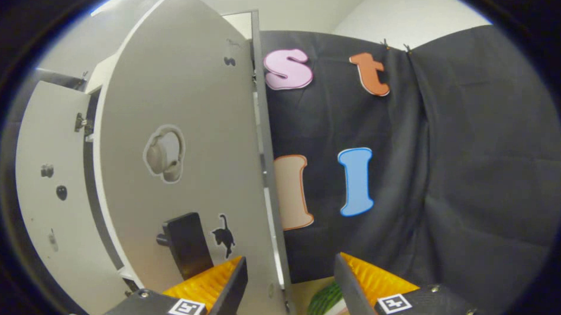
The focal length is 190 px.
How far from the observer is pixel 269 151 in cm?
32.1

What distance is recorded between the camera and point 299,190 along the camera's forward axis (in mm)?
709

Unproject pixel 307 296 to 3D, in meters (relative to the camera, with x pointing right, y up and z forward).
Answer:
(0.108, -0.650, 0.581)

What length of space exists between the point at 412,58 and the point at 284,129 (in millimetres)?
992

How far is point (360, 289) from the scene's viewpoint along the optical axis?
0.242 feet

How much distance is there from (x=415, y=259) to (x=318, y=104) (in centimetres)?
110.1

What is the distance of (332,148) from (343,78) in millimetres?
382

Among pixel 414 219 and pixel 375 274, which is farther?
pixel 414 219

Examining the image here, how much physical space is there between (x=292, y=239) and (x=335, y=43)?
1081mm

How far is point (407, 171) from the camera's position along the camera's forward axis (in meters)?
0.749

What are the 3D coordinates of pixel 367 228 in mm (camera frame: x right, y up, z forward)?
(396, -357, 736)

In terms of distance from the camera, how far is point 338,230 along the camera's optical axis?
0.723 meters

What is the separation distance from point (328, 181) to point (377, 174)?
0.237 m

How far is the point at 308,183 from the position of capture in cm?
71.6

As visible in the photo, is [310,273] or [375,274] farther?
[310,273]

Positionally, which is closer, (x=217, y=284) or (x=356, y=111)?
(x=217, y=284)

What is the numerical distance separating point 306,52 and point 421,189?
939mm

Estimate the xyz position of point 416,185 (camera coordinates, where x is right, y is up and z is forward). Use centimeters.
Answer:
(67.6, -13.6, 75.8)

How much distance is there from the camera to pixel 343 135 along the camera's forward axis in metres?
0.743

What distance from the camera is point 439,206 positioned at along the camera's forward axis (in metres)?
0.669

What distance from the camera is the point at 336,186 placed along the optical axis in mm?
729
